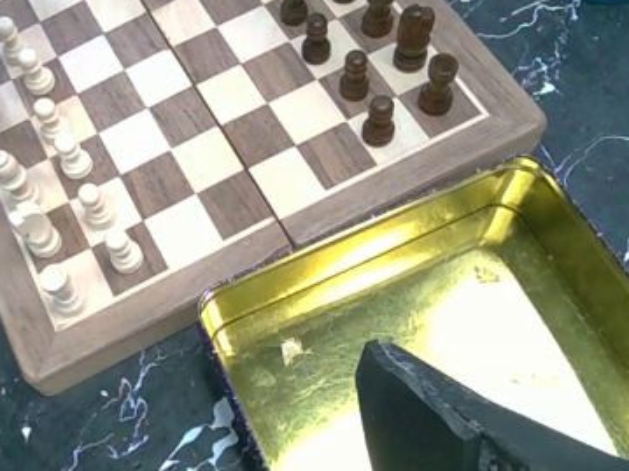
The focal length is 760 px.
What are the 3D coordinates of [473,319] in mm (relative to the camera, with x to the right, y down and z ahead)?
(73, 40, 377)

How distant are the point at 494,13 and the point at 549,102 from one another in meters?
0.07

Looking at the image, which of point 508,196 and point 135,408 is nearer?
point 135,408

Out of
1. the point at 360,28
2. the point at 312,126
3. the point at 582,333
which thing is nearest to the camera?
the point at 582,333

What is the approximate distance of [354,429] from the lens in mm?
353

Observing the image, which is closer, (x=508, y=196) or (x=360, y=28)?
(x=508, y=196)

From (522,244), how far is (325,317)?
10.3 cm

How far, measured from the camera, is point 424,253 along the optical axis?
0.39m

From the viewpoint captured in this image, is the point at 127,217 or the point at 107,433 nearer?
the point at 107,433

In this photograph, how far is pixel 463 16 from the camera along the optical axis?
1.523ft

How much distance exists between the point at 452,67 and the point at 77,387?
23.9 centimetres

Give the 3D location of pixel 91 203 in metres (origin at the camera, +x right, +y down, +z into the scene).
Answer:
(-0.108, -0.015, 0.357)

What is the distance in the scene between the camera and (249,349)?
1.209 feet

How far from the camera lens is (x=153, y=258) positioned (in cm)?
36.8

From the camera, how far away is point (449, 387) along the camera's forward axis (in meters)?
0.12

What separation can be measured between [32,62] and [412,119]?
8.00 inches

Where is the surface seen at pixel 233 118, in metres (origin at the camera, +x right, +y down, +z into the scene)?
(-0.044, -0.062, 0.404)

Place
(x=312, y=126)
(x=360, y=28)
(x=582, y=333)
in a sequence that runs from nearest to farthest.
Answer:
1. (x=582, y=333)
2. (x=312, y=126)
3. (x=360, y=28)

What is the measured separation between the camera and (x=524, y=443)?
96 mm

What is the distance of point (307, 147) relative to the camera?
0.40 metres

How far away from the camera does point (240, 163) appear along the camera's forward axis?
391 millimetres

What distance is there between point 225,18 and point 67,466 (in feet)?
0.85

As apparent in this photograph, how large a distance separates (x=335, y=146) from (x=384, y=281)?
7.3 centimetres
